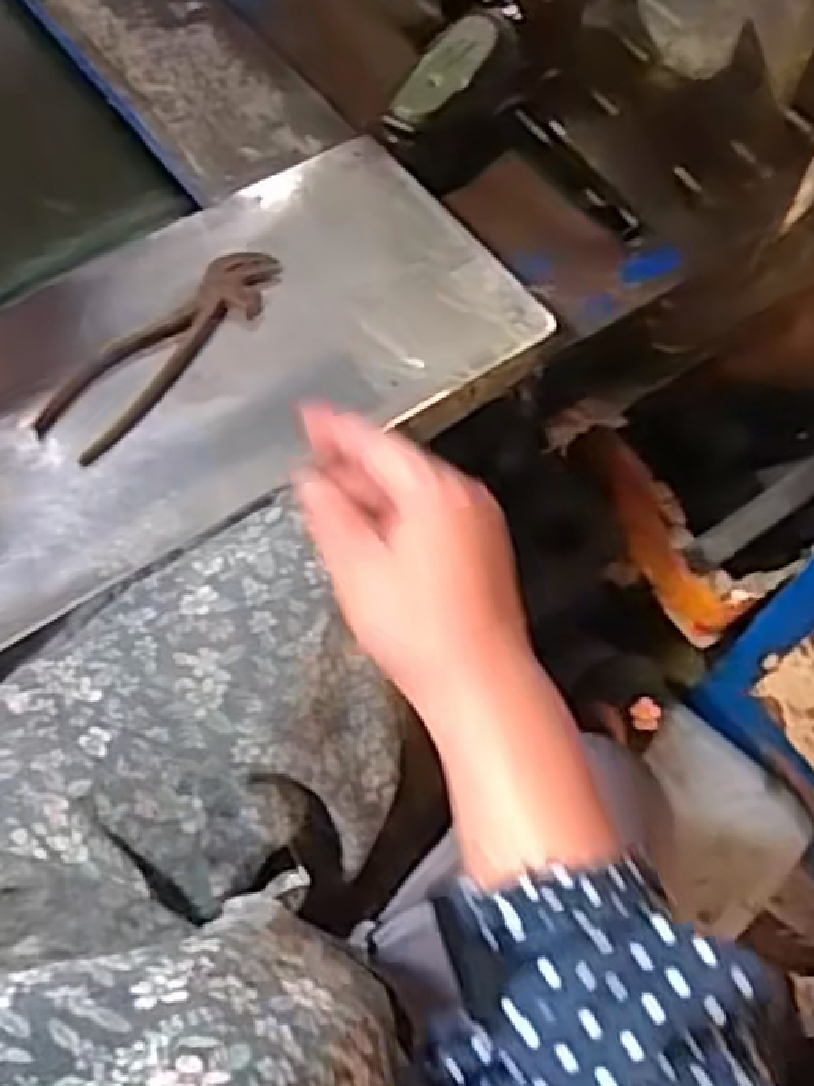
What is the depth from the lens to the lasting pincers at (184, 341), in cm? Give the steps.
Edge pixels: (42, 438), (267, 252)
True span across the line of sight: about 19.3 cm
Span in pixels = sqrt((267 - 42)^2 + (438 - 252)^2) = 292 px
Focal length: about 1130 px
Depth = focal length * true span / span in pixels = 1130 * 19.3 / 292 = 74.7 cm
